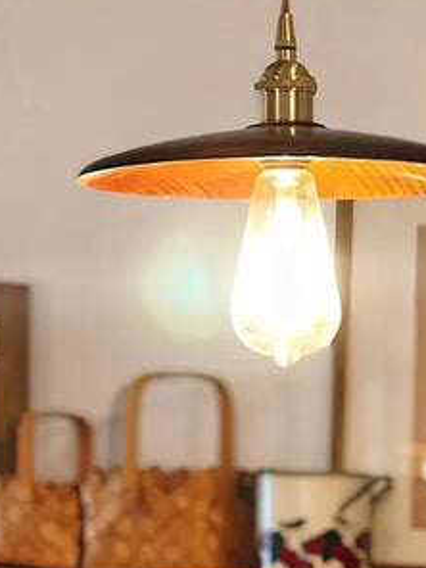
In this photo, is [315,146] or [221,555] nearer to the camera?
[315,146]

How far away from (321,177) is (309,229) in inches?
5.1

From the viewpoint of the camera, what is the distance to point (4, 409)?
276 centimetres

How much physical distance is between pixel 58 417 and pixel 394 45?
0.71m

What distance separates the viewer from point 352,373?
255cm

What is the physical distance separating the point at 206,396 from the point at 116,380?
142mm

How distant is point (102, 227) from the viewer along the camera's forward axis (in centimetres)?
278

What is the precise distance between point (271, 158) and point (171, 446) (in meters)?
1.25

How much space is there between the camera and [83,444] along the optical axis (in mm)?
2741

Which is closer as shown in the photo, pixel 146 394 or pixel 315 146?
pixel 315 146

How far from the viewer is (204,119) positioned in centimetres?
272

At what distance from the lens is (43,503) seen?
262 cm

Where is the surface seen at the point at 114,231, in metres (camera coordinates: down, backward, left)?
(-0.08, -2.78, 0.14)

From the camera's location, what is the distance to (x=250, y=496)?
2.56 m

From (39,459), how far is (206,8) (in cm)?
69

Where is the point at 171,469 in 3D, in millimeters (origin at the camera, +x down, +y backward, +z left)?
(261, -2706, 58)

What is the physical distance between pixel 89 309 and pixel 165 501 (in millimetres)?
385

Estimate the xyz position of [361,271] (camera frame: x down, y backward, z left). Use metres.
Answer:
(-0.02, -2.55, -0.20)

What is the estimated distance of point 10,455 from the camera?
109 inches

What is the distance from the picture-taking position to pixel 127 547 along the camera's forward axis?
2526 mm
